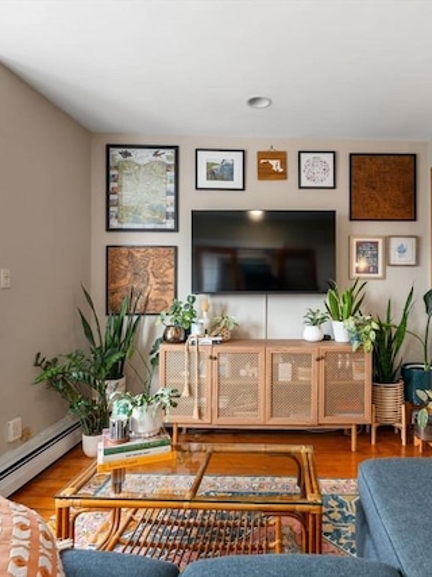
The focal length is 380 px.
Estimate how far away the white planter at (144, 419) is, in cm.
171.3
